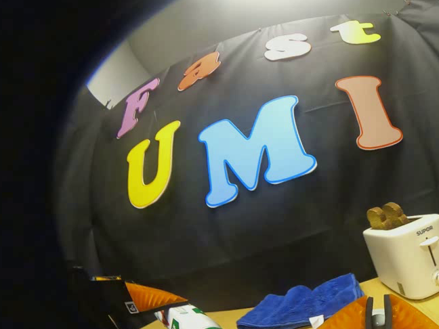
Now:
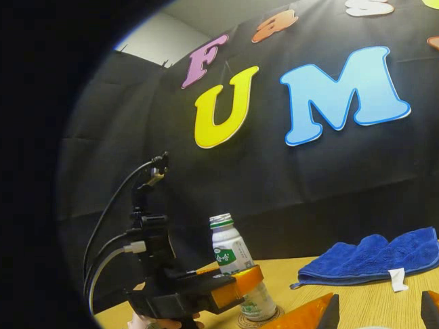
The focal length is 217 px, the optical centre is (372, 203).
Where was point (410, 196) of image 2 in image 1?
[326, 246]
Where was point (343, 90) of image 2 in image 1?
[254, 147]
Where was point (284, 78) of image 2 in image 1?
[202, 136]
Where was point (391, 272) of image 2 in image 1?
[311, 319]
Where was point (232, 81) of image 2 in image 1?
[158, 136]
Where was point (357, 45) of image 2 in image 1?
[270, 94]
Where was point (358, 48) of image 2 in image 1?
[269, 98]
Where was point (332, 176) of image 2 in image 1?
[252, 233]
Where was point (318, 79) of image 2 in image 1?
[231, 136]
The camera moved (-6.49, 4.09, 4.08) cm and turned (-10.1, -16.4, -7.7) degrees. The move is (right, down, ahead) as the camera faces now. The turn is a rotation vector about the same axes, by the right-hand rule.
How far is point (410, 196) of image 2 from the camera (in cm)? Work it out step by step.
Same point in image 1: (326, 246)
Lens distortion: too large to triangulate
Depth ≈ 55.3 cm
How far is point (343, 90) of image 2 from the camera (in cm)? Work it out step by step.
Same point in image 1: (254, 147)
Lens distortion: too large to triangulate
Depth ≈ 52.8 cm
